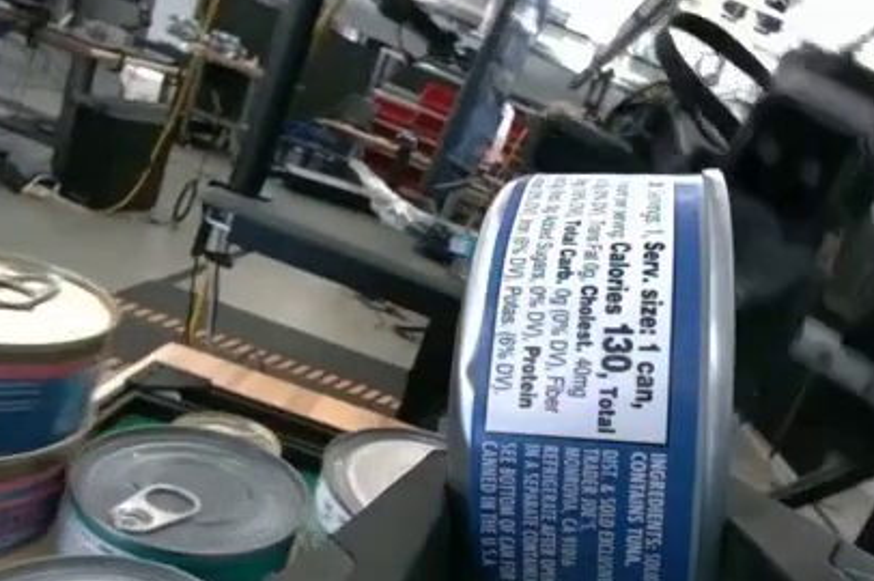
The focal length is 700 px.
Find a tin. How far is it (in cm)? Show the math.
Pixel: (593, 405)
Edge pixels: (448, 420), (728, 430)
Size in the image = sqrt((728 - 448)**2 + (430 - 420)**2) = 280 px
Actual size ~ 3.3 cm
Depth = focal length * actual size / size in the image = 700 * 3.3 / 280 = 8.2 cm
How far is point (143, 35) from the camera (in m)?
4.335
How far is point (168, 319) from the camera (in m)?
2.962
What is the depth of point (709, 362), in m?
0.081
